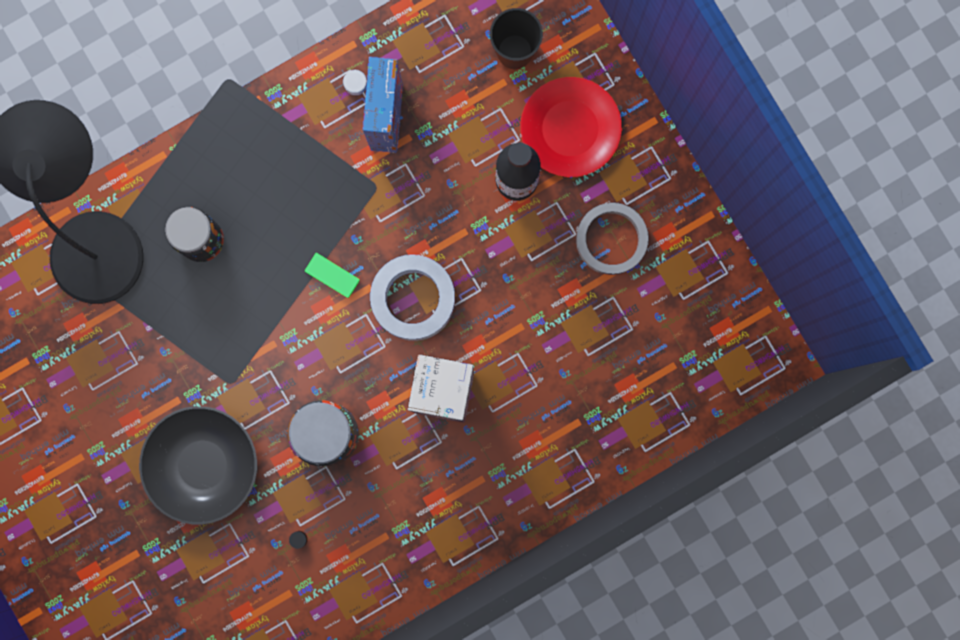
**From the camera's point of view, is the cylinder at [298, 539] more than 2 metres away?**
Yes.

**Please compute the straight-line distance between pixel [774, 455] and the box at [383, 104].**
About 1.18 metres.

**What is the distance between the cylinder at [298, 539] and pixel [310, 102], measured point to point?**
About 0.61 metres.

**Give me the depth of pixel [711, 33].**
About 2.11 metres.

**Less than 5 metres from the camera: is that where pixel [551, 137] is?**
Yes.

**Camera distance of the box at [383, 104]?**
About 2.45 metres.

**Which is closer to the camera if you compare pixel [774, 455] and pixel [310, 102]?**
Pixel [310, 102].

